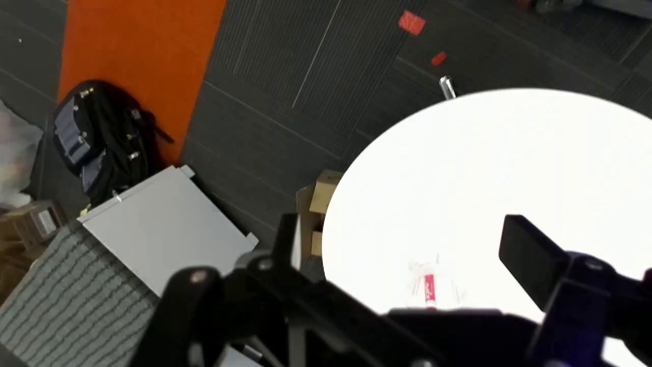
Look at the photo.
> Say which is more distant from the camera: the point at [53, 331] or the point at [633, 141].
The point at [53, 331].
> I want to know how far the point at [53, 289] is from the camera.
109.0cm.
> please estimate depth for the point at [107, 107]
125.1cm.
> From this vantage point, how far off is the point at [58, 284]?
107.8cm.
> please estimate depth for the point at [551, 336]
7.6cm.
